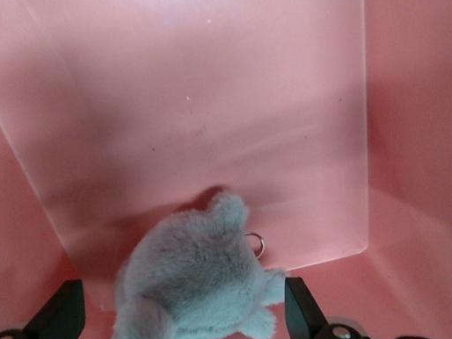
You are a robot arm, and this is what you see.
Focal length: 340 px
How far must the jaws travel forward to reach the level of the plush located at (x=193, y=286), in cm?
The fingertips would draw even with the plush located at (x=193, y=286) after a forward move of 1 cm.
